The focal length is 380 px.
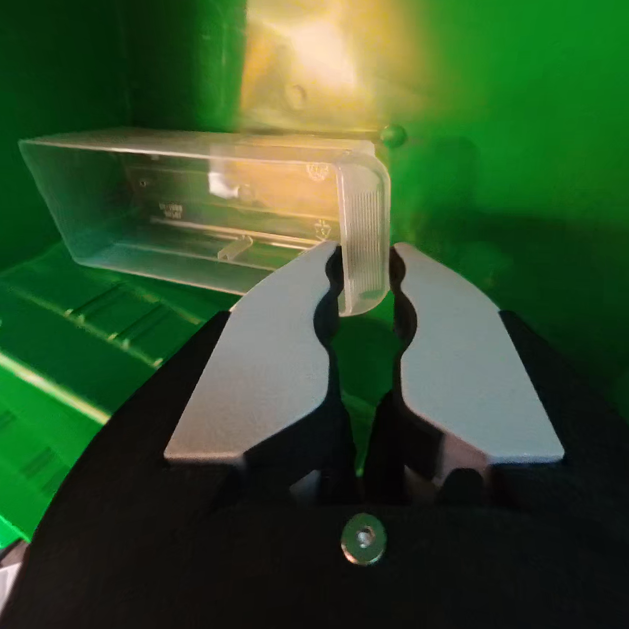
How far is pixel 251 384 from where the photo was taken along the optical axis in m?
0.080

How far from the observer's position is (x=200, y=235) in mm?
192

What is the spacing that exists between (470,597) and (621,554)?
2.3 centimetres

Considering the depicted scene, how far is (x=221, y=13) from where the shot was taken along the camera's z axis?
0.470 feet

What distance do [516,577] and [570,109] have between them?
5.12 inches

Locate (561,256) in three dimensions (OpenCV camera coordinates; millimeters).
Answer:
(98, -23, 137)

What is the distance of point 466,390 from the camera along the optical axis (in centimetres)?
7.2

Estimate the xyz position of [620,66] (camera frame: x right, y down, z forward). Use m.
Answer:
(0.092, -0.075, 0.096)

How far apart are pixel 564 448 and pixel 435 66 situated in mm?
123

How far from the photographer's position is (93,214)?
0.628ft

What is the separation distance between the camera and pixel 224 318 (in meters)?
0.097

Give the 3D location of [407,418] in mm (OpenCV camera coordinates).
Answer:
(18, 19, 71)

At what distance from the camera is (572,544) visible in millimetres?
48

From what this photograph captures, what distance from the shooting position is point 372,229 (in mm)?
123

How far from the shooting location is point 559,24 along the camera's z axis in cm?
9.7
